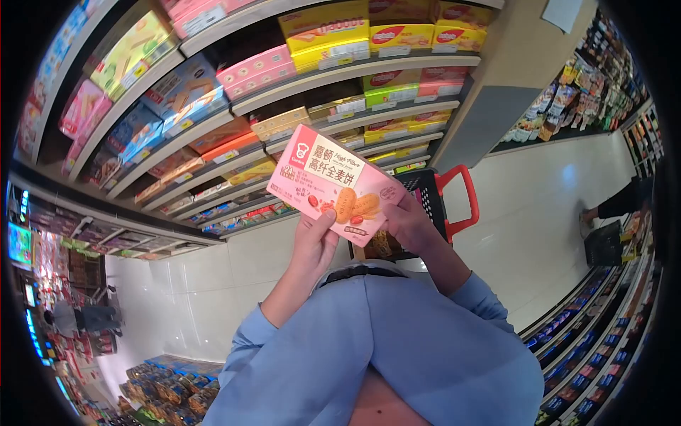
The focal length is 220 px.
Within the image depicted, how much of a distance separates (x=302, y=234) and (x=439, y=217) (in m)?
0.74

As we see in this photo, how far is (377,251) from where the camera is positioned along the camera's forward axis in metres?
1.11

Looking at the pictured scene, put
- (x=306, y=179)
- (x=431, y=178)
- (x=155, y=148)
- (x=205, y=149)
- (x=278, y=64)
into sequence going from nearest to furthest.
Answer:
(x=306, y=179)
(x=278, y=64)
(x=155, y=148)
(x=205, y=149)
(x=431, y=178)

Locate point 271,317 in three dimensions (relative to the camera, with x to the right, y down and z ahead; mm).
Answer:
(-124, 198, 348)

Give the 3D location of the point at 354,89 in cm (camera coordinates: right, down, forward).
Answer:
(5.5, -44.5, 72.1)

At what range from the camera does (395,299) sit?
31.7cm

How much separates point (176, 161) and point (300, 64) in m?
0.61

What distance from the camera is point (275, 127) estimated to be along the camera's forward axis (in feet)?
2.27

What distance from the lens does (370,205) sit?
345mm

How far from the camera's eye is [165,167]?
66.9cm

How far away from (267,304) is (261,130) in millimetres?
571

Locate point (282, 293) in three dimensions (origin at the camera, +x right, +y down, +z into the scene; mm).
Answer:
(-102, 150, 357)

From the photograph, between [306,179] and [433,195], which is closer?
[306,179]

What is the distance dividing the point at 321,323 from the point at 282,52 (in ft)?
1.91

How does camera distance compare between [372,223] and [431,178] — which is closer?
[372,223]

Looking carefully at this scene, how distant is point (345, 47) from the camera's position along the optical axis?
436mm

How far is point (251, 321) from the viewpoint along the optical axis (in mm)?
359

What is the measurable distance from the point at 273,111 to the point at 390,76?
0.40 meters

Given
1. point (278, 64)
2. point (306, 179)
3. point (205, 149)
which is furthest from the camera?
point (205, 149)

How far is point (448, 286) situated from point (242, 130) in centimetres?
75.6

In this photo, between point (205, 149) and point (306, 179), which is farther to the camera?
point (205, 149)

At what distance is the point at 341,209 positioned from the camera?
1.158 ft

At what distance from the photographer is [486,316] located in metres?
0.30
